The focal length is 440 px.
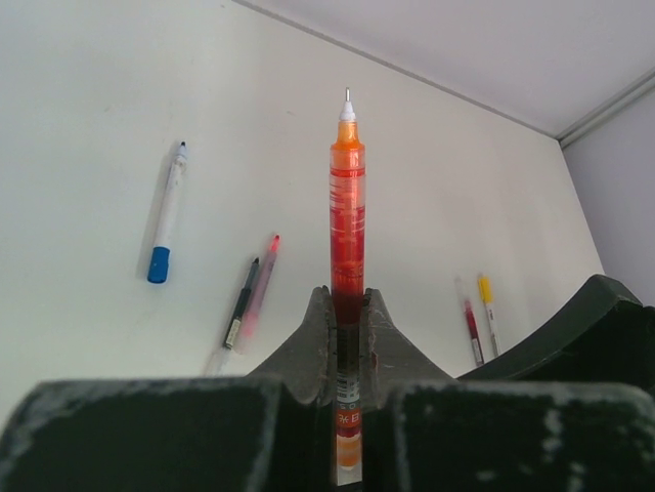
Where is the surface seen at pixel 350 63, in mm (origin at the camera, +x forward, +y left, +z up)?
(716, -39, 298)

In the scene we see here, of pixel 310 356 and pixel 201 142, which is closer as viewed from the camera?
pixel 310 356

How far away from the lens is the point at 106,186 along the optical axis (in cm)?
43.9

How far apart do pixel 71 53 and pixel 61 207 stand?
18.7 cm

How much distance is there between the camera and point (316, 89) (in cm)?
64.6

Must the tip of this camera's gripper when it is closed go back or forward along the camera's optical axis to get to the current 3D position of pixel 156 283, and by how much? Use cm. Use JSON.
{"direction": "forward", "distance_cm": 26.9}

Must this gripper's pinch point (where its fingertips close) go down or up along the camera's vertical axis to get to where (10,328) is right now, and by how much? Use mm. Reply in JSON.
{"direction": "down", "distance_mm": 46}

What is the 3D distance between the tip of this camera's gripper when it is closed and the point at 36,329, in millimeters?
325

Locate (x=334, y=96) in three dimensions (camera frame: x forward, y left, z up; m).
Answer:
(0.658, -0.011, 0.223)

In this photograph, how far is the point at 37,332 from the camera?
0.363 m

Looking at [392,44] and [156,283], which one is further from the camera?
[392,44]

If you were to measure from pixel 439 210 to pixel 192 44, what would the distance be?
16.02 inches

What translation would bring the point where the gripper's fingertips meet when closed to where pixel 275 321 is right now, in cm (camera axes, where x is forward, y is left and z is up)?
(31.2, 6.1, -6.0)

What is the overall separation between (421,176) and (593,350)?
0.550 meters

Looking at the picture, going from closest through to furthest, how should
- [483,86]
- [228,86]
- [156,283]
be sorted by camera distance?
[156,283] < [228,86] < [483,86]

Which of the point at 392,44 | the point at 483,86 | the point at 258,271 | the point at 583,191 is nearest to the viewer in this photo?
the point at 258,271

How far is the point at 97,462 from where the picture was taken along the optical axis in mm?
32

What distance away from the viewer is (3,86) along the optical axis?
43.5cm

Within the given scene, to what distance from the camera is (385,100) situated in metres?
0.715

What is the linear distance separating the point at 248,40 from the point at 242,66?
55 millimetres

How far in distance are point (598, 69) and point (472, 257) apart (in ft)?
1.671

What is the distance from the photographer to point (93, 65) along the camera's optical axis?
1.608ft

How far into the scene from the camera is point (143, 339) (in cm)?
39.6

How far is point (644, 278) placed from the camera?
800 millimetres

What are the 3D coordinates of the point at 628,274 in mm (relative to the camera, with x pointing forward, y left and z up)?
(827, -597, -56)

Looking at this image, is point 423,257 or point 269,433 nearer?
point 269,433

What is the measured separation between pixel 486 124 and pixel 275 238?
21.79 inches
